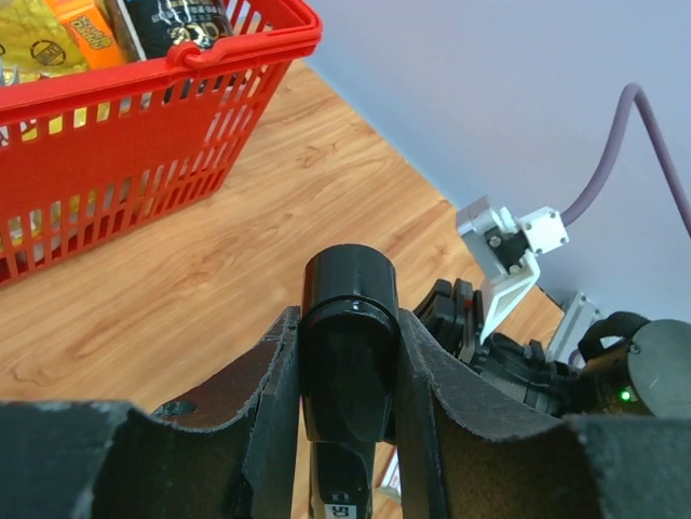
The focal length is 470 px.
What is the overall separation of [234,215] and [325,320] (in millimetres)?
464

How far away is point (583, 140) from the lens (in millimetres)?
650

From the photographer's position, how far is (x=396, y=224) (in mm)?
670

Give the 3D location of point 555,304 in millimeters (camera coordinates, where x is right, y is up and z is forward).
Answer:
(359, -76, 787)

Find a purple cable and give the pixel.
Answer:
(635,100)

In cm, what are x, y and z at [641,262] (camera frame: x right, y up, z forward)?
(44.1, -0.4, 68.1)

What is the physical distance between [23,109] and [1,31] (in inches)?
6.90

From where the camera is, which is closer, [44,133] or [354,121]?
[44,133]

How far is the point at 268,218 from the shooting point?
0.58 m

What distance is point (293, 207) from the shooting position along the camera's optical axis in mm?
604

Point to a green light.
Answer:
[625,396]

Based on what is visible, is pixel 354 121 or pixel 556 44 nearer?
pixel 556 44

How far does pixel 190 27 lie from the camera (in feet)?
1.29

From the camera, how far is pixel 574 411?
0.847 ft

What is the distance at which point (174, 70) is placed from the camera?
305 mm

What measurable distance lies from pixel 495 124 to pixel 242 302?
0.48m

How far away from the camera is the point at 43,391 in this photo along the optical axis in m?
0.38

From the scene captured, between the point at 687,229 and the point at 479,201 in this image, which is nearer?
the point at 479,201

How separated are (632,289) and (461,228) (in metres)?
0.59
